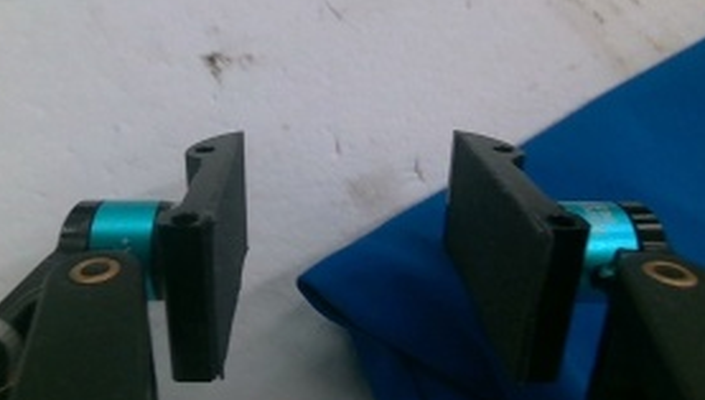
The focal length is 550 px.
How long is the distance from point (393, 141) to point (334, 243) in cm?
3.4

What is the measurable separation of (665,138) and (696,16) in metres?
0.07

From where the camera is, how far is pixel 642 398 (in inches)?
2.66

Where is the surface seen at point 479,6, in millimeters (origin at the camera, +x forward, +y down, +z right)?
(179, -62, 40)

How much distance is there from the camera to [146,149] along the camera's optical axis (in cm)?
12.3

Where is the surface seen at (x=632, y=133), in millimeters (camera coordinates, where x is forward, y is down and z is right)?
(164, -19, 79)

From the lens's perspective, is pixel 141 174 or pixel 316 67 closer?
pixel 141 174

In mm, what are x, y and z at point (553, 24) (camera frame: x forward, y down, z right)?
(185, -58, 65)

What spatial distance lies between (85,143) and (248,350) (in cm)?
5.9

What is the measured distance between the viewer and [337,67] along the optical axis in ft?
0.49

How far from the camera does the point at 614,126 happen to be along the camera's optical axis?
0.16m

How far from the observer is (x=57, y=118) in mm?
120

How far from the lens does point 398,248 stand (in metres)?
0.11

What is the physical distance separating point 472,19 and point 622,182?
67 mm

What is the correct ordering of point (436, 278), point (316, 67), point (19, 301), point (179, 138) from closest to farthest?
1. point (19, 301)
2. point (436, 278)
3. point (179, 138)
4. point (316, 67)

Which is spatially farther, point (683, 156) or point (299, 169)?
point (683, 156)

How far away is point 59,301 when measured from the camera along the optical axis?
0.198ft

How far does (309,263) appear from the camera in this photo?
4.76 inches

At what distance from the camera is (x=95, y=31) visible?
13.4 cm

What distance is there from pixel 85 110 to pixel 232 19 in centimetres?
4.9

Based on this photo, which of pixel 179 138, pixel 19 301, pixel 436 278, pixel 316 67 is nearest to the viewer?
pixel 19 301

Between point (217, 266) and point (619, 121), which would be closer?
point (217, 266)

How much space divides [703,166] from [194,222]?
0.15 m
